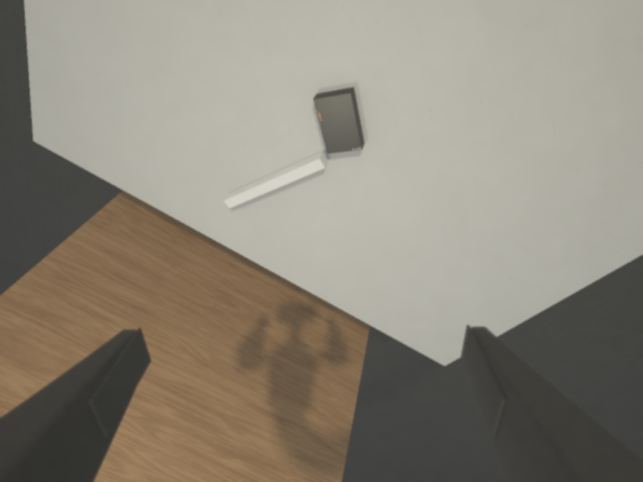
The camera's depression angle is 47 deg.
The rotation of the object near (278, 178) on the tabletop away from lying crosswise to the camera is 31 deg.
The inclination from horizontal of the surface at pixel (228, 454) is 90 deg.
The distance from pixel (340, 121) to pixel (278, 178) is 11.1 centimeters.
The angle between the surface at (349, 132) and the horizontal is 0 deg.
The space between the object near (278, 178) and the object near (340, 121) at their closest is 1.0 centimeters.
